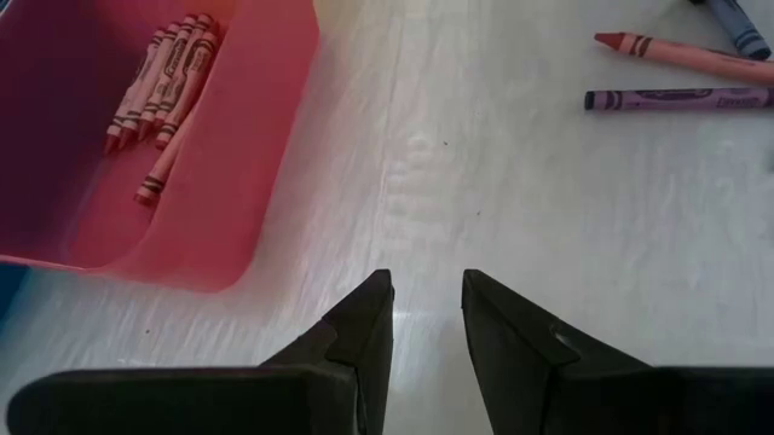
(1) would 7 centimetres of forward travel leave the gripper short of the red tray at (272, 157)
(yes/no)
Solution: yes
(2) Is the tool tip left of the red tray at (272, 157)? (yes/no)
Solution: no
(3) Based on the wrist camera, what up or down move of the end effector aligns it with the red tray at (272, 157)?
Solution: 2.0 centimetres up
